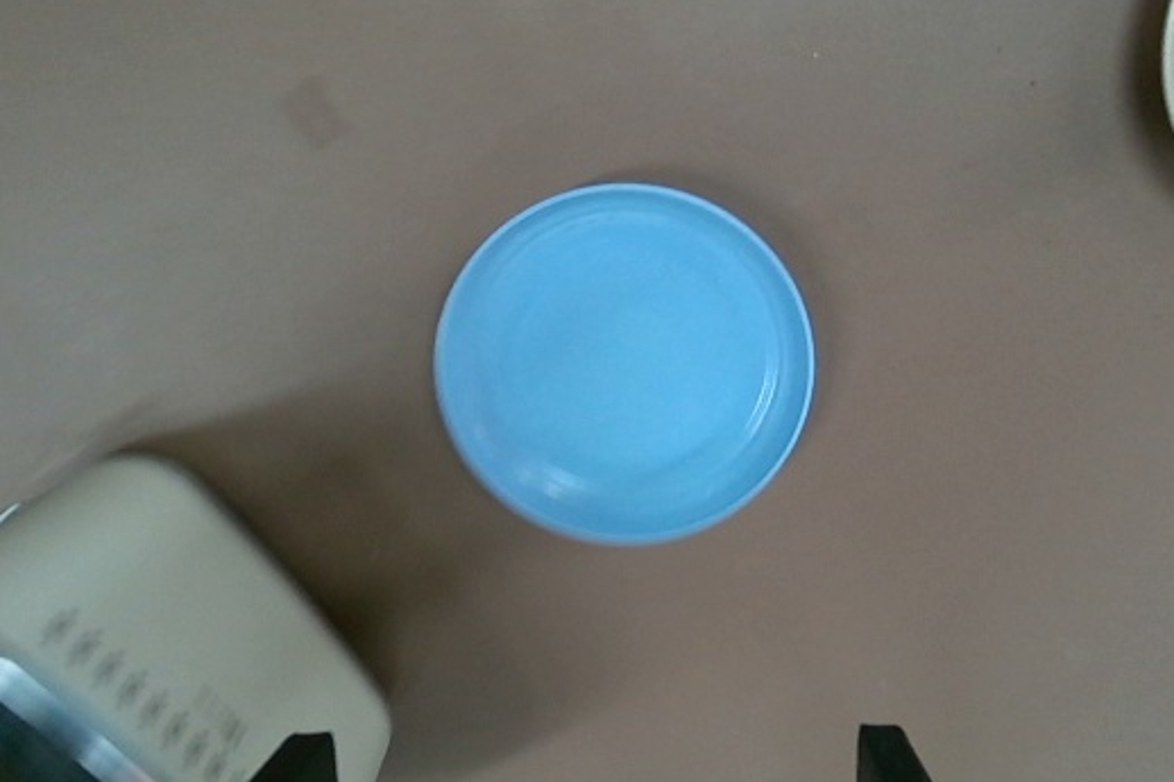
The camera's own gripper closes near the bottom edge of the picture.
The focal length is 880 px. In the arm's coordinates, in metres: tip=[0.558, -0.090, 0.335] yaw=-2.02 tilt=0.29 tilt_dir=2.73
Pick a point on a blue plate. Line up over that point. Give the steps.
Blue plate: pixel (624, 343)
Where the gripper would land: (631, 307)
Offset right in the picture: about -0.005 m
Offset up in the picture: about -0.019 m
Picture right, in the arm's axes = (cos(yaw), sin(yaw)) = (cos(-2.02), sin(-2.02)) = (-0.434, -0.901)
Picture up, in the arm's axes = (-sin(yaw), cos(yaw)) = (0.901, -0.434)
Move = offset right * picture right + offset up * picture up = -0.005 * (-0.434, -0.901) + (-0.019) * (0.901, -0.434) = (-0.015, 0.013) m
Target = tip + move = (0.558, -0.090) + (-0.015, 0.013) = (0.543, -0.077) m
Distance to move = sqrt((-0.015)^2 + 0.013^2) = 0.01985 m
Lined up already (within 0.02 m)? 0.01985 < 0.02, so yes
